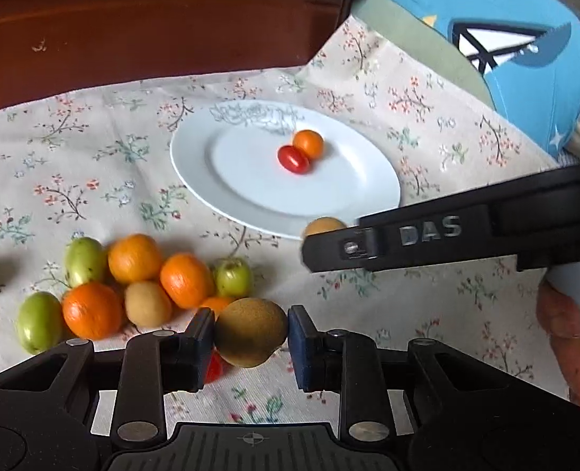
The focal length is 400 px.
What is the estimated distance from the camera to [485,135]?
36.6cm

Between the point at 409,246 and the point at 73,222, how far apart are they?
0.231 m

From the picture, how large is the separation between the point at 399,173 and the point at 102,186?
0.280 metres

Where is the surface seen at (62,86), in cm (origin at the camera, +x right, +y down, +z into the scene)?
(-23.1, -15.3, 33.6)

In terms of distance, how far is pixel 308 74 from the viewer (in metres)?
0.488

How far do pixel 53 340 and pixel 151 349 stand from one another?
4.67 inches

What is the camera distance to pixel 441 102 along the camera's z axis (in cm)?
39.3

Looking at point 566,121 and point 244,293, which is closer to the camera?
point 244,293

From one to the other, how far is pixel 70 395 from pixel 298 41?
485 mm

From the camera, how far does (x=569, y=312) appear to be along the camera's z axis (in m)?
0.118

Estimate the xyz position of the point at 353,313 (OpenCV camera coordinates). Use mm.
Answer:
(42, 50, 250)

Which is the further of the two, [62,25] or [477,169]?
[477,169]

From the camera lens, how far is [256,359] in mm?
143

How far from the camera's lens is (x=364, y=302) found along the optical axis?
25.8 cm

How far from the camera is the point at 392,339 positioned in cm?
24.1

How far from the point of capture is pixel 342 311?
0.818 ft

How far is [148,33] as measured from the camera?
0.351m

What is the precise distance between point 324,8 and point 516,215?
0.446 meters

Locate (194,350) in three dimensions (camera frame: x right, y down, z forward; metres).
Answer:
(-0.027, 0.033, 0.108)

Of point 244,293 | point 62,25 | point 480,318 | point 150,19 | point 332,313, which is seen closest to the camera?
point 244,293

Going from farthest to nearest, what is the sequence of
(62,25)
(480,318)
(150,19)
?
(150,19) > (62,25) > (480,318)

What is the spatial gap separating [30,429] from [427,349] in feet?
0.300

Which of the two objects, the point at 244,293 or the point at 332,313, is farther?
the point at 332,313
